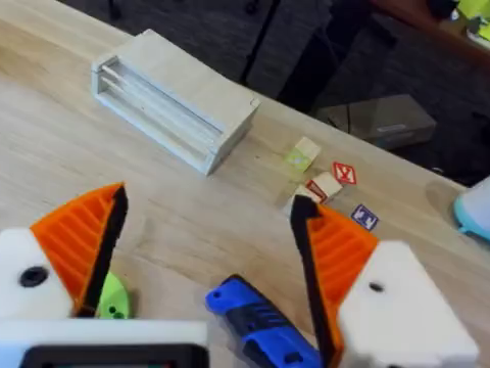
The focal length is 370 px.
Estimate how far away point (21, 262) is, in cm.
12.6
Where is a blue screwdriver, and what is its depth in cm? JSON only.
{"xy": [262, 326], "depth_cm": 33.5}
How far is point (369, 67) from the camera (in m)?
2.35
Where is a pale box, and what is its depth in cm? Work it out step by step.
Pixel: (174, 100)
Edges: (145, 134), (195, 58)
Size in the image = √((195 − 145)² + (134 − 58)²) = 91 px
Actual size ≈ 12.1 cm
Distance from the camera = focal length × actual size / size in the image = 370 × 12.1 / 91 = 49.2 cm
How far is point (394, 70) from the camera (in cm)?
240.9
